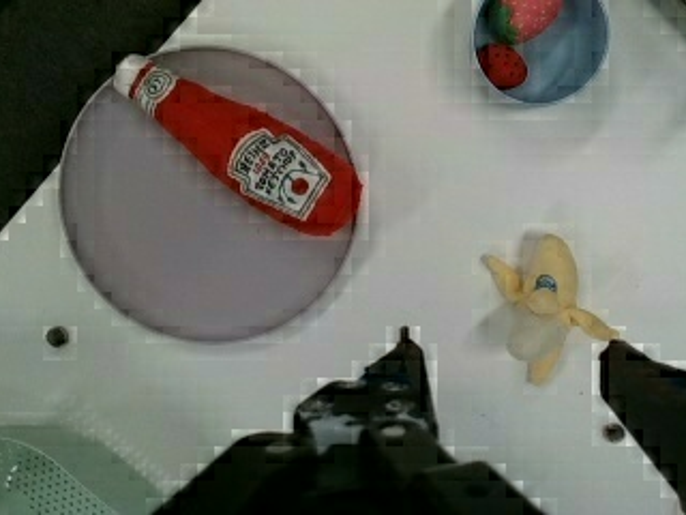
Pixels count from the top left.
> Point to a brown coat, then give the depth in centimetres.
I can't find the brown coat in this picture.
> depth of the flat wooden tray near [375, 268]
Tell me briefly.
I can't tell, because I don't see any flat wooden tray.
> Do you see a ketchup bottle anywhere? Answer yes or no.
Yes.
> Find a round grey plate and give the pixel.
[159, 258]
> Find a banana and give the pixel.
[543, 307]
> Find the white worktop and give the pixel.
[438, 162]
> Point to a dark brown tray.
No dark brown tray in view, so I can't say.
